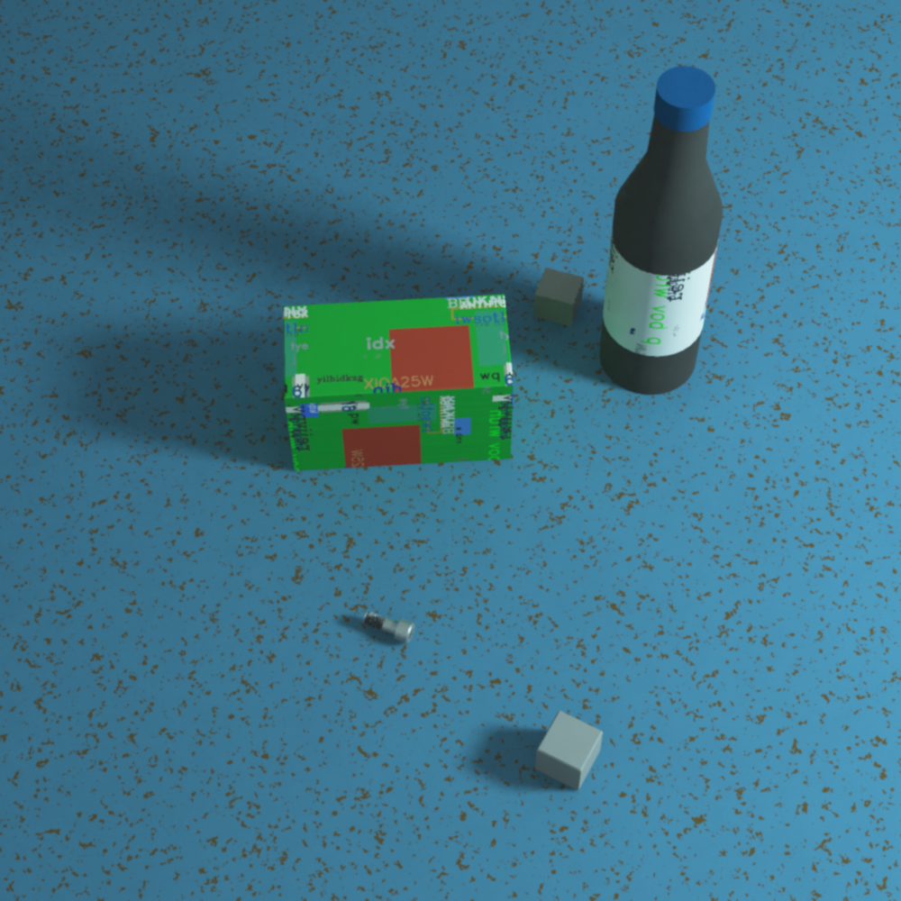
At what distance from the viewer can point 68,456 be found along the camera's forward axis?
3.537ft

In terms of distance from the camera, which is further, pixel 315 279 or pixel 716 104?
pixel 716 104

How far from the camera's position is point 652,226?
97.9cm

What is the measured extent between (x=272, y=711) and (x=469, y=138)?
436 millimetres

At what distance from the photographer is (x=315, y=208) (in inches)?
46.61

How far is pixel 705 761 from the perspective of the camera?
3.175ft

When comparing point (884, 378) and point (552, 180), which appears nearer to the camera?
point (884, 378)

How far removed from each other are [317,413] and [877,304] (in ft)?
1.213

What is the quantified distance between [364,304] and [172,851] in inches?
12.80

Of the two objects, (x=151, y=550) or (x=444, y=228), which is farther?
(x=444, y=228)

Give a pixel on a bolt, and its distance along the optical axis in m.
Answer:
(391, 626), 1.003 m

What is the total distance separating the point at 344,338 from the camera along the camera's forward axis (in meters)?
1.030

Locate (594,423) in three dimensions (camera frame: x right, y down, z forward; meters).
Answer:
(0.087, -0.016, 1.089)

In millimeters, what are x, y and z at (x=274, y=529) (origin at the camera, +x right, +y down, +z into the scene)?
(-102, 46, 1049)

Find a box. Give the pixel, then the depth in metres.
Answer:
[397,382], 1.012 metres

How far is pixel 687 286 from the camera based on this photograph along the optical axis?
40.01 inches

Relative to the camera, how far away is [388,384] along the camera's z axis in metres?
1.012

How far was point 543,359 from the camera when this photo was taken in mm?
1115

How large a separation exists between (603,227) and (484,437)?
199 mm
